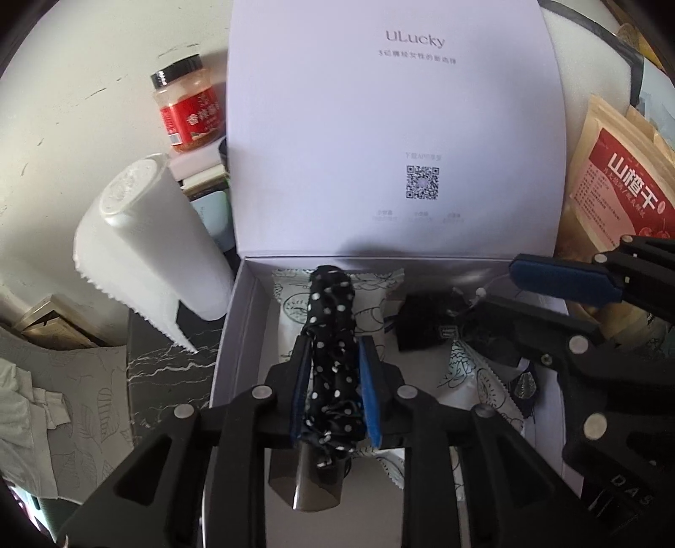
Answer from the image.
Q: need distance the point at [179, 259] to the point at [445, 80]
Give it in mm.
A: Straight line: 205 millimetres.
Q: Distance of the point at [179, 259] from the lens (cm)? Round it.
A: 16 centimetres.
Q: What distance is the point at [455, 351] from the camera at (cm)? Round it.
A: 16 centimetres, roughly.
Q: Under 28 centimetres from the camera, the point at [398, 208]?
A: Yes.
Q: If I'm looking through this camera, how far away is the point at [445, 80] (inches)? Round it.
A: The depth is 4 inches.
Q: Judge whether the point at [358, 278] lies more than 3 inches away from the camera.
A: Yes.
